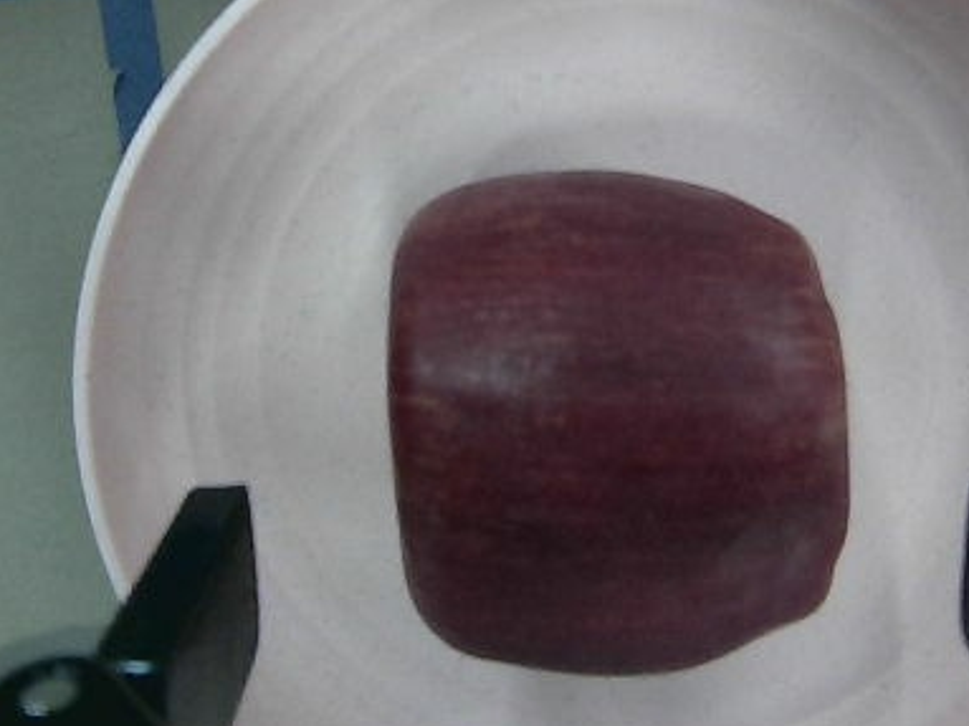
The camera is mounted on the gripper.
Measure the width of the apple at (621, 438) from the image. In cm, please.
Somewhere near 6.1 cm.
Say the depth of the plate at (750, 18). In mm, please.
That's 212 mm.
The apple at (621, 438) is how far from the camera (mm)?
Estimated at 150 mm.
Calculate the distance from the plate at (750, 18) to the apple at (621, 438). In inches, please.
Around 3.7 in, point to point.
